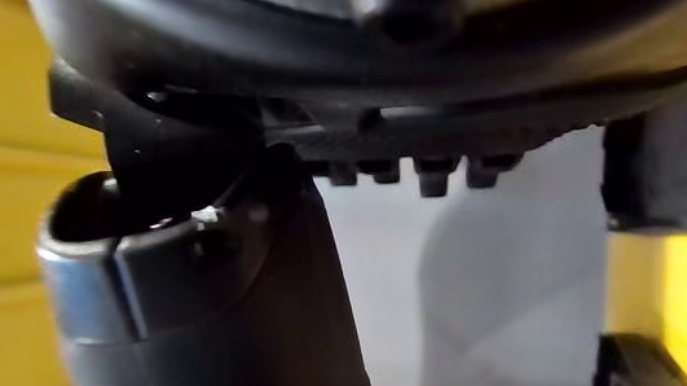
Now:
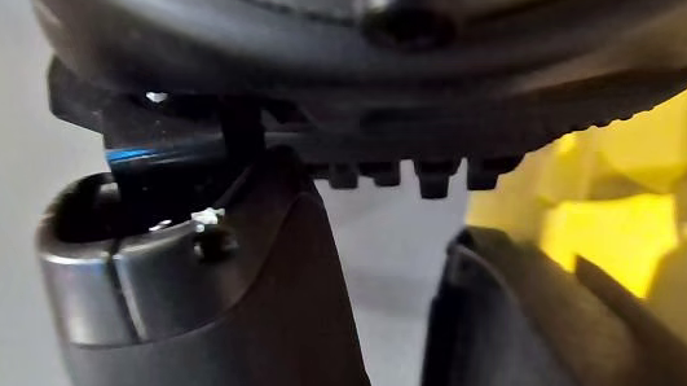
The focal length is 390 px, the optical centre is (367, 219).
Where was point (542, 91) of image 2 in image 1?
on the gripper
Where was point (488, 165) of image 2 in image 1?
on the gripper
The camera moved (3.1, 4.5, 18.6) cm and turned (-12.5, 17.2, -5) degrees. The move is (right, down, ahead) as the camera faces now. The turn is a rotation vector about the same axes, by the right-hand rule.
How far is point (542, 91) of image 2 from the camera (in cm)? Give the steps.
Same point in image 1: it moves with the camera, so can't triangulate
Depth ≈ 6.0 cm
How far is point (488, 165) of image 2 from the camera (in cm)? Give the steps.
Same point in image 1: it moves with the camera, so can't triangulate
Depth ≈ 9.2 cm
